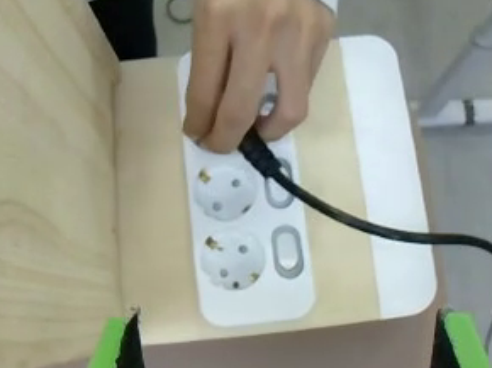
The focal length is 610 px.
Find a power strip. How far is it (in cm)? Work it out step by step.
Position in the image: (250, 238)
Opposite edges: (192, 235), (305, 221)
Size in the image = √((305 - 192)² + (235 - 221)²) = 114 px
True size ≈ 6.7 cm
Depth = focal length · true size / size in the image = 610 · 6.7 / 114 = 35.9 cm
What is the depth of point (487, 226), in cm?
136.5
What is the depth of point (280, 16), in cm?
30.9
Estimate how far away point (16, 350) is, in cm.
20.5
